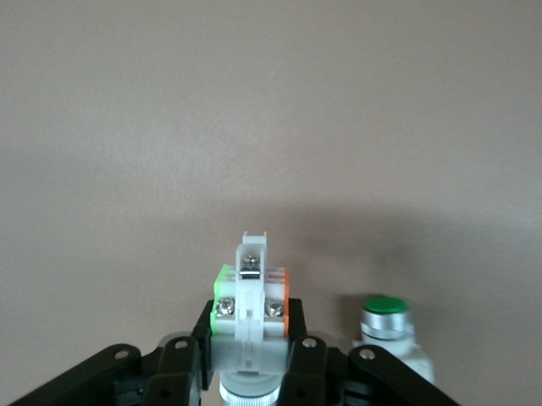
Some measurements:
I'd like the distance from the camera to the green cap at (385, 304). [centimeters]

19.7 centimeters

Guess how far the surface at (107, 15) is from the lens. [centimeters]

20.9 centimeters

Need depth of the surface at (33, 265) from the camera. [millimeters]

219 millimeters

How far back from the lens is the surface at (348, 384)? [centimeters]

10.6 centimeters

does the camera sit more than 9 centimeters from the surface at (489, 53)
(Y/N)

Y

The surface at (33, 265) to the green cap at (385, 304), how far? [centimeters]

23.1 centimeters

